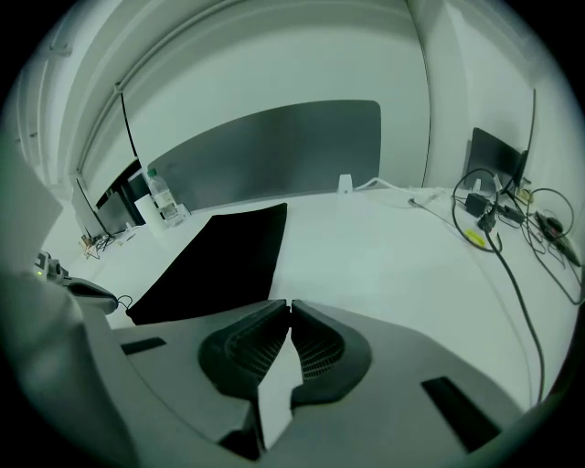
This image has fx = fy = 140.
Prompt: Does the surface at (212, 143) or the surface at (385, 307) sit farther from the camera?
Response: surface at (212, 143)

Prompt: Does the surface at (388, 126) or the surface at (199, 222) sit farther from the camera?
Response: surface at (199, 222)

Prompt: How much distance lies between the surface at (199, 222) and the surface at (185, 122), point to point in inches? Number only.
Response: 13.0

